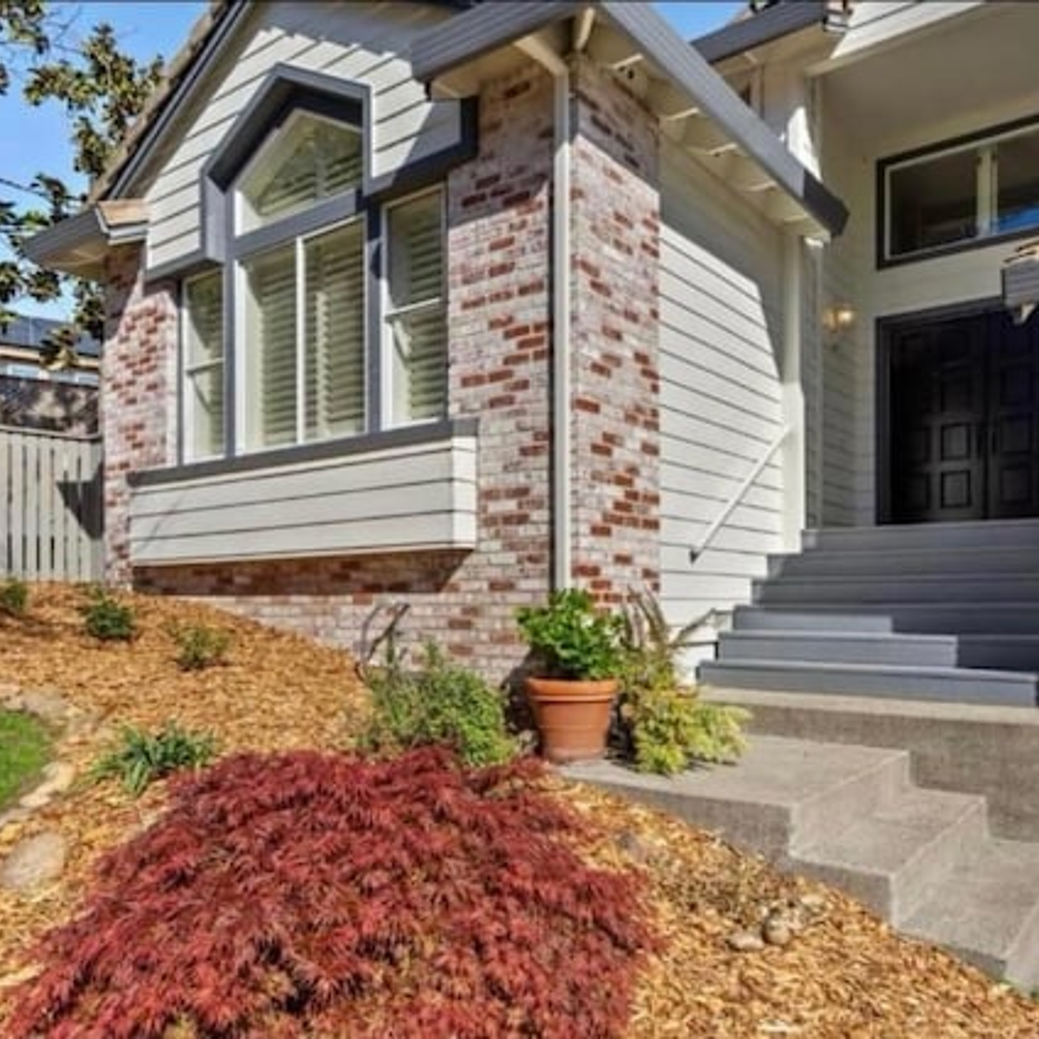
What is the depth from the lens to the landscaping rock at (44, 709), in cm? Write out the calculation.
Opposite edges: (14, 697), (70, 720)
True size across the line of sight: about 30.3 cm
Size in pixels = sqrt((70 - 14)^2 + (720 - 697)^2) = 61 px
Focal length: about 960 px
Distance from the camera = focal length * true size / size in pixels = 960 * 30.3 / 61 = 476.9 cm
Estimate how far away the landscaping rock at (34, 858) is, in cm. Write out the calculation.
Opposite edges: (3, 886), (66, 839)
True size across the line of sight: about 29.1 cm
Size in pixels = sqrt((66 - 3)^2 + (886 - 839)^2) = 79 px
Distance from the camera = focal length * true size / size in pixels = 960 * 29.1 / 79 = 353.6 cm
